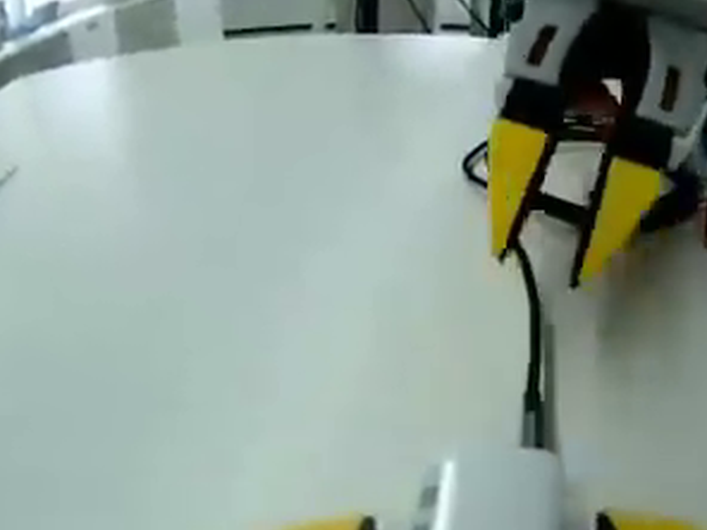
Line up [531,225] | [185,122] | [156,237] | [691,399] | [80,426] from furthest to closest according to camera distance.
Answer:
[185,122] > [156,237] > [531,225] > [80,426] > [691,399]

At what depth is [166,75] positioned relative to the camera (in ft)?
1.986

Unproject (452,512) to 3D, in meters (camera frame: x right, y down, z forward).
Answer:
(0.020, 0.054, 0.100)

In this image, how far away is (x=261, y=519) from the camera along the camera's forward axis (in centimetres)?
13.9

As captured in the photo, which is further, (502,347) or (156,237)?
(156,237)

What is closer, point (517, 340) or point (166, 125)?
point (517, 340)

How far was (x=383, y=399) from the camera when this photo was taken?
171 millimetres

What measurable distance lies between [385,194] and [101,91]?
523 mm

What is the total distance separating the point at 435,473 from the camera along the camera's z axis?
0.111 m

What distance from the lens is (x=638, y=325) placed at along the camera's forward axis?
18.2 centimetres

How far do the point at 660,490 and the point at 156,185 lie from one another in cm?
33.7

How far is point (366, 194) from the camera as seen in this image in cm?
28.9

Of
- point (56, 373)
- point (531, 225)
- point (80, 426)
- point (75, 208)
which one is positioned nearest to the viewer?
point (80, 426)

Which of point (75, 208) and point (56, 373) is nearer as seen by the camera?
point (56, 373)

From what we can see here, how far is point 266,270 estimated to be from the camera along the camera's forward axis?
23.8cm

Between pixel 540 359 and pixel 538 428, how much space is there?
39 mm

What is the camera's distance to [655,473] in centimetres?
12.9

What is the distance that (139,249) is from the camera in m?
0.268

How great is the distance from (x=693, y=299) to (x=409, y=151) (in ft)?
0.669

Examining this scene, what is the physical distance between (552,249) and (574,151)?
12.7 cm

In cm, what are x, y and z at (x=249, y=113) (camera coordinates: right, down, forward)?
(-9.7, -13.3, 42.9)

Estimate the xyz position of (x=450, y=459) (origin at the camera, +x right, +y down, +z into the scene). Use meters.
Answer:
(0.022, 0.046, 0.112)

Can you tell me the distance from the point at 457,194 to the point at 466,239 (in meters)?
0.047
